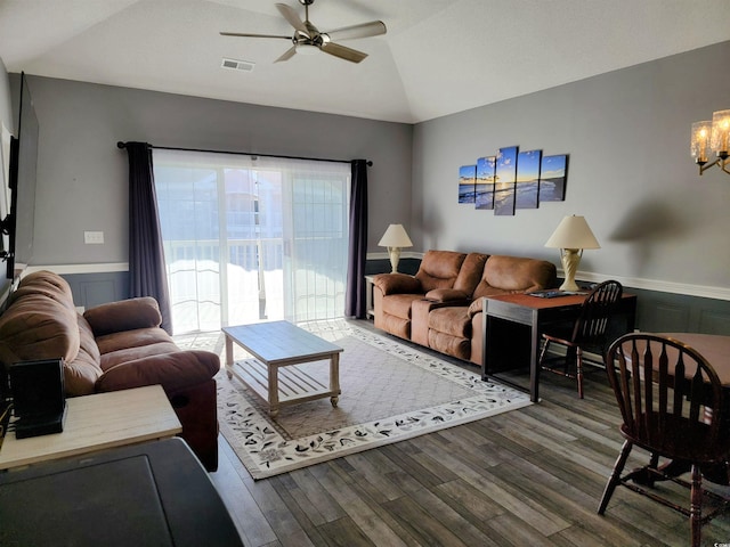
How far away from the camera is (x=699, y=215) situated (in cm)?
351

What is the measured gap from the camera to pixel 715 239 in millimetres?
3434

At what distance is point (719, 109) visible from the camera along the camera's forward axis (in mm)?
3381

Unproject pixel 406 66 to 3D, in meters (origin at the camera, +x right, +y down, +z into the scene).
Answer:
(0.47, -2.31, 5.17)

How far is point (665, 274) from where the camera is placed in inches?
148

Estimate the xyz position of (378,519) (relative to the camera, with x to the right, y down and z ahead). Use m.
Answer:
(0.06, 1.12, 2.10)

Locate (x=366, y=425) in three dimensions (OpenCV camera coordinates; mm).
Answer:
(11, 995, 3021)

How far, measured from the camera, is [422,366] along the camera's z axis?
423 centimetres

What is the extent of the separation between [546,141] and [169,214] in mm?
3997

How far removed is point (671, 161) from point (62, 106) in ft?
17.8

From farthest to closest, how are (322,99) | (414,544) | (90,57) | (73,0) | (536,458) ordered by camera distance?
(322,99) → (90,57) → (73,0) → (536,458) → (414,544)

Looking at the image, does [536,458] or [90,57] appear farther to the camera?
[90,57]

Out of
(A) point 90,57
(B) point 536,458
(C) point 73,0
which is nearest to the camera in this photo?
(B) point 536,458

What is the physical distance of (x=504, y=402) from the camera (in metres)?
3.40

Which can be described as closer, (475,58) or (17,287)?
(17,287)

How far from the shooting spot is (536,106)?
15.4ft

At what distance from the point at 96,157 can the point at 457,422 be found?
166 inches

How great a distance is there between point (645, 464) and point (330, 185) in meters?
4.43

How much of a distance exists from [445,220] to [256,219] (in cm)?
238

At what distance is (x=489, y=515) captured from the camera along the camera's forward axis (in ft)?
6.97

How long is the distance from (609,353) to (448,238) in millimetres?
4004

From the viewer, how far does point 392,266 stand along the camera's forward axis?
19.5 feet

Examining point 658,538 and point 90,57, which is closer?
point 658,538
